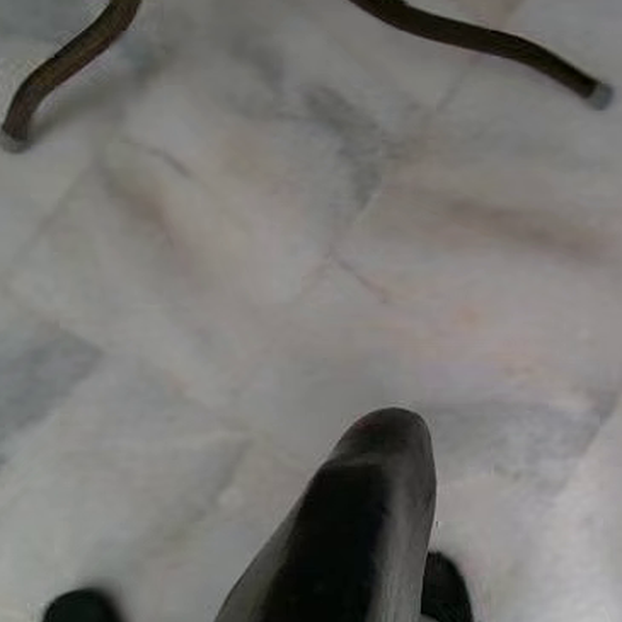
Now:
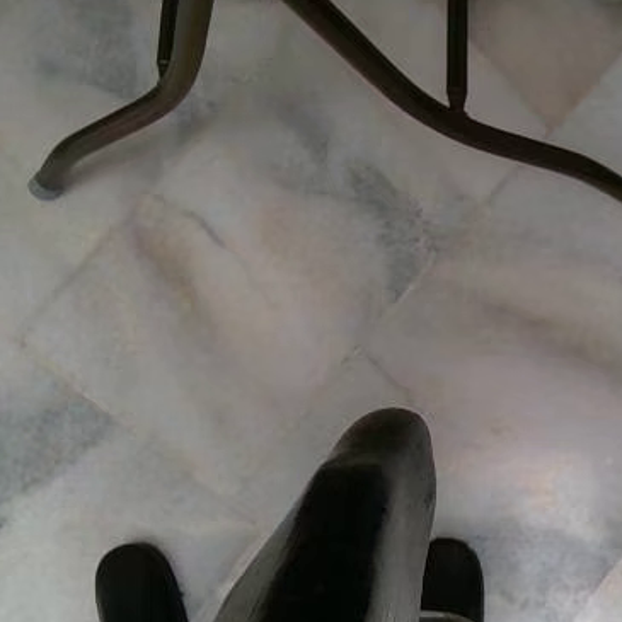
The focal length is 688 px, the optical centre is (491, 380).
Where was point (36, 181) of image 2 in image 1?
[1, 130]
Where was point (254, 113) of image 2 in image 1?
[207, 51]
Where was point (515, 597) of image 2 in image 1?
[507, 470]
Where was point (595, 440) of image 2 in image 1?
[567, 316]
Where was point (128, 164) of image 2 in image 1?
[91, 112]
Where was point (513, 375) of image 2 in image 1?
[482, 265]
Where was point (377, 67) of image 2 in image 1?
out of view
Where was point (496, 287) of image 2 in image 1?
[456, 185]
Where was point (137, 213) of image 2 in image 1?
[104, 157]
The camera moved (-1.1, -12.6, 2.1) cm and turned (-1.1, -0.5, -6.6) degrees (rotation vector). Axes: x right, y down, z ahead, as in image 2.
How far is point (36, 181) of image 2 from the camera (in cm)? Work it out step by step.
Match in image 1: (1, 130)
Lens distortion: small
Corrected for the turn = (1, 130) rotated by (1.1, 0.5, 6.6) degrees = (39, 62)
Disparity in y = 62 - 181 = -119 px
Pixels from centre = 62 - 380 = -318 px
Depth = (focal length × move down - pixels from centre × move ahead) / disparity = (688 × (-12.6) - (-318) × 2.1) / (-119) = (-8668.8 - (-667.8)) / (-119) = -8001 / (-119) = 67.2 cm
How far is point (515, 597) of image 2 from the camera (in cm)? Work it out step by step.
Match in image 1: (507, 470)
Lens distortion: small
Corrected for the turn = (507, 470) rotated by (1.1, 0.5, 6.6) degrees = (503, 458)
Disparity in y = 458 - 597 = -139 px
Pixels from centre = 458 - 380 = 78 px
Depth = (focal length × move down - pixels from centre × move ahead) / disparity = (688 × (-12.6) - 78 × 2.1) / (-139) = (-8668.8 - 163.8) / (-139) = -8832.6 / (-139) = 63.5 cm
